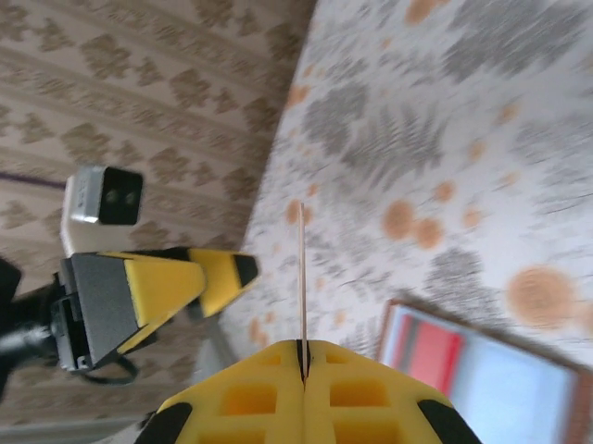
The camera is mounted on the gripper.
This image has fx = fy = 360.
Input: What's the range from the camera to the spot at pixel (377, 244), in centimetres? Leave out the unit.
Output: 37.9
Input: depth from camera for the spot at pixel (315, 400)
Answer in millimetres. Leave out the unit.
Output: 63
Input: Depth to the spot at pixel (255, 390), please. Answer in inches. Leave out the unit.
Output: 2.8
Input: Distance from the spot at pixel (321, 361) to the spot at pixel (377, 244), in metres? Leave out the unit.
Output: 0.310
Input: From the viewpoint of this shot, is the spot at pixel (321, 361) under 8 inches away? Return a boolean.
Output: true
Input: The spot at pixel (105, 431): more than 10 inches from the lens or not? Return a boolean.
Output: true
